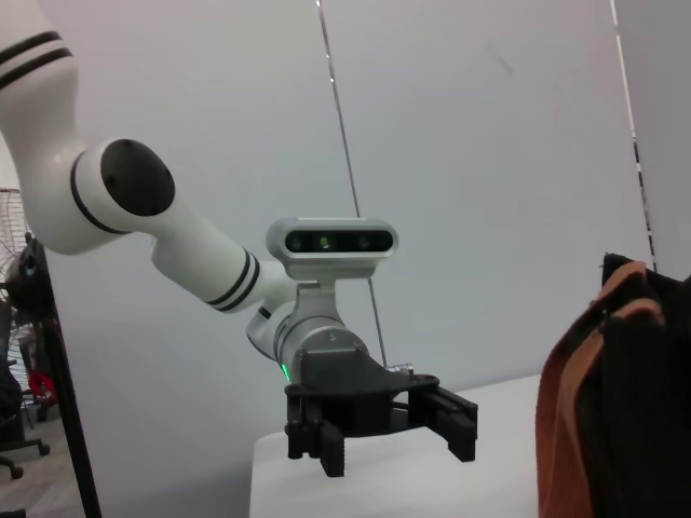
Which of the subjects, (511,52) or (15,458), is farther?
(15,458)

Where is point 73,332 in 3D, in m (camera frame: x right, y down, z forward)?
(-0.342, 0.089, 0.808)

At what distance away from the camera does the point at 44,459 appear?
279.4 cm

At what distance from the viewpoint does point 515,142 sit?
2.859ft

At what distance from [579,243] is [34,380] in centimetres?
283.9

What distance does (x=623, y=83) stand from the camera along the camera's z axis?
88.2 centimetres

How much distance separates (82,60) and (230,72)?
0.174m

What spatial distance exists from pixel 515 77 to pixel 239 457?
24.09 inches

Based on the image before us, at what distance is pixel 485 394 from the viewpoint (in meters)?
0.869

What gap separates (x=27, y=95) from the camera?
45.8cm

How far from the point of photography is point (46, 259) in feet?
2.613

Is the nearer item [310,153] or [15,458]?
[310,153]

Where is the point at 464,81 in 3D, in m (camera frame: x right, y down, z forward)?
(0.145, -0.233, 0.854)

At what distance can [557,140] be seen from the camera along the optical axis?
34.58 inches

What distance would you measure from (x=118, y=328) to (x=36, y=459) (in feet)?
7.845

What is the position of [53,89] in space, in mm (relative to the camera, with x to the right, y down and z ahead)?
(-212, -122, 467)

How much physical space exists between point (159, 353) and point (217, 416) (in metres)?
0.109

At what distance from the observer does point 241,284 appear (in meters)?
0.575

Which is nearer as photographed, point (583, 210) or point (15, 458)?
point (583, 210)

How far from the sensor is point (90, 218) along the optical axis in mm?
479

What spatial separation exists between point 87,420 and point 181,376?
4.93 inches
